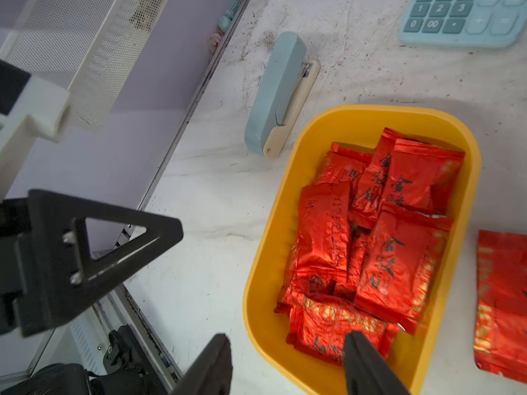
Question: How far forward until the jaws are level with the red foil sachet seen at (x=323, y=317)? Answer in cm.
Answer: 9.6

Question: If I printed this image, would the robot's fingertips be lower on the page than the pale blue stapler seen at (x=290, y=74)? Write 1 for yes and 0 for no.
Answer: 1

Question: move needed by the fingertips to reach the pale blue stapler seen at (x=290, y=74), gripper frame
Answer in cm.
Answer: 0.4 to the right / 9.4 up / 29.0 forward

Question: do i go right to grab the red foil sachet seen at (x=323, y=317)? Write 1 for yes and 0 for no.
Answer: 1

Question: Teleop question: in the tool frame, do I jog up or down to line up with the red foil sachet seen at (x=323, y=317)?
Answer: down

